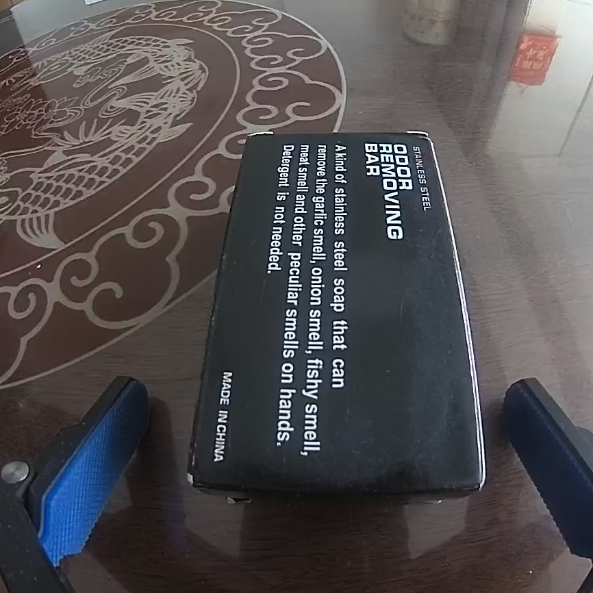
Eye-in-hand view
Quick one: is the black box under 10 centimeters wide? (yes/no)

yes

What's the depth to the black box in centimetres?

approx. 8.2 centimeters

